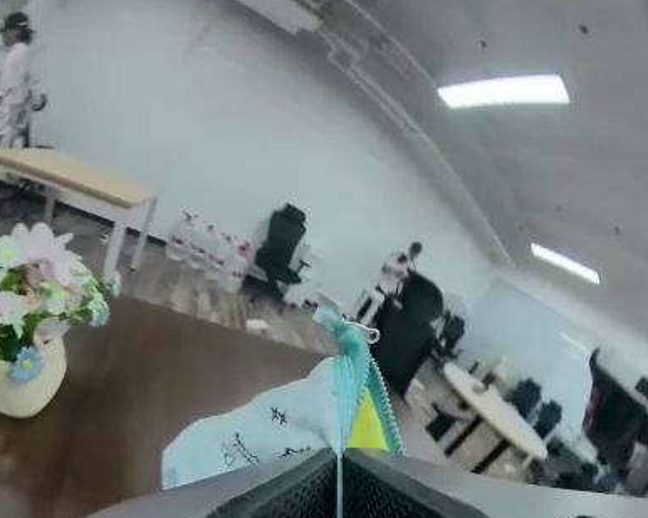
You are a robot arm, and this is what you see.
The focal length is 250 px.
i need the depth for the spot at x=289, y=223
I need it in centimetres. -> 322.5 centimetres
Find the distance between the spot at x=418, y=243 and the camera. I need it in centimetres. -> 368.7 centimetres
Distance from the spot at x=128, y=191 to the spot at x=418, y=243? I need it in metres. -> 3.457 metres
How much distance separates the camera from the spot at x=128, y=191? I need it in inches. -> 53.1 inches
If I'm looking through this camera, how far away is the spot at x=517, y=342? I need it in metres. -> 4.128 metres
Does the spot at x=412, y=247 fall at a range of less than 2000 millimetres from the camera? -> no
